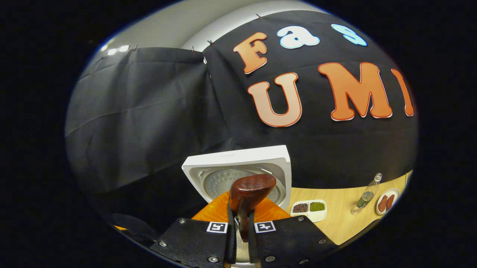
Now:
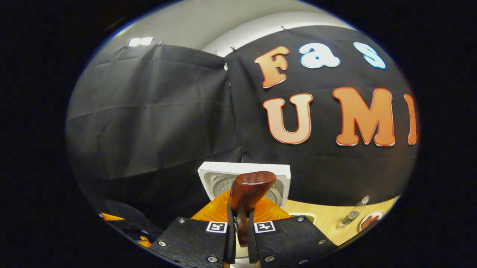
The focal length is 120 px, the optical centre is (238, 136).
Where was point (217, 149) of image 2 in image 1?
[207, 144]
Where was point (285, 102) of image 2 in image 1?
[270, 84]
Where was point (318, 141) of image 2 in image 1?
[311, 120]
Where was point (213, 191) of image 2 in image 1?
[204, 187]
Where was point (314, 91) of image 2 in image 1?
[298, 70]
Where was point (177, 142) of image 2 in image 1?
[164, 142]
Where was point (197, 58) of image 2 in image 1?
[174, 56]
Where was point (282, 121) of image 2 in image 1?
[270, 105]
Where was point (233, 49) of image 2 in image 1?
[210, 42]
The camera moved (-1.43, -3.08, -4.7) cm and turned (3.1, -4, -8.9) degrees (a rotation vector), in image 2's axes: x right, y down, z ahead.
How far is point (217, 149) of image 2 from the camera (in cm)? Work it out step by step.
Match in image 1: (207, 144)
Lens distortion: small
With the camera's turn undone = (207, 144) rotated by (-3.1, 4, 8.9) degrees = (214, 146)
Disparity in x = 214 - 217 = -3 px, too small to triangulate
Depth ≈ 87.3 cm
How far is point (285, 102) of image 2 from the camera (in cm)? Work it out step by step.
Match in image 1: (270, 84)
Lens distortion: too large to triangulate
Depth ≈ 64.0 cm
